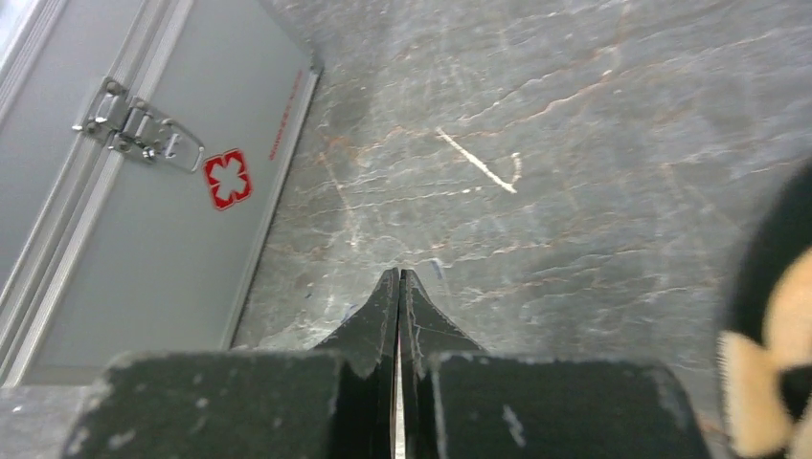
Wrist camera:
Tell me if the latch at 139,133 is wider than 0.01 m.
=> yes
Estimate depth: the latch at 139,133. In m, please.
=> 0.200 m
